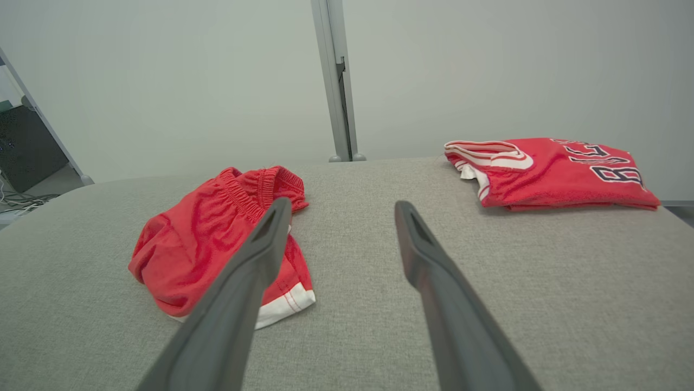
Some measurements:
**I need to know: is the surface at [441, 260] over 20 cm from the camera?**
nope

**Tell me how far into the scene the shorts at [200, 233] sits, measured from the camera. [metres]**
Looks like 0.239 m.

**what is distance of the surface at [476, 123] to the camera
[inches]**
I'd estimate 26.1 in.

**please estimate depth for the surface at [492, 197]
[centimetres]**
Roughly 28.2 cm.

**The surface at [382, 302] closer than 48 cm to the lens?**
yep

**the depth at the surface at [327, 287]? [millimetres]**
Roughly 242 mm from the viewpoint.

